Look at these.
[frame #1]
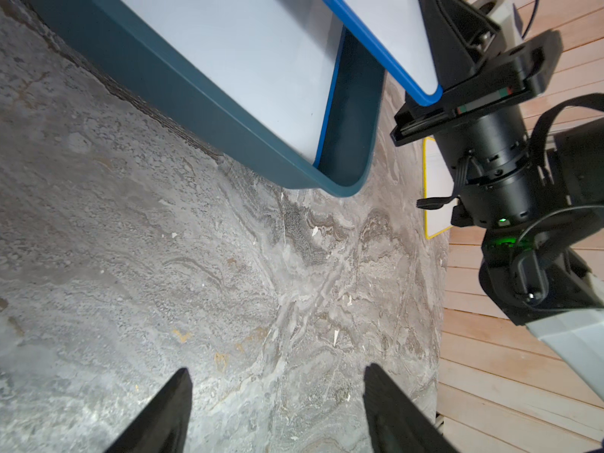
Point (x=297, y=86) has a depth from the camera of 210mm.
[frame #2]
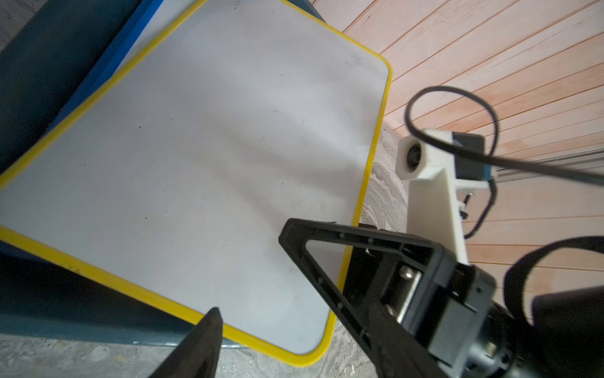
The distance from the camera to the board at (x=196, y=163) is 155mm.
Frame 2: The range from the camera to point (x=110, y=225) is 128mm.
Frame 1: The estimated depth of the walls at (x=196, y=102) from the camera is 121mm.
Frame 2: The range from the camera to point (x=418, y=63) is 385mm.
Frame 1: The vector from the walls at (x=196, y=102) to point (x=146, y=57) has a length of 25mm.
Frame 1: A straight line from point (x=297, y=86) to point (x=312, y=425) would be 325mm long.
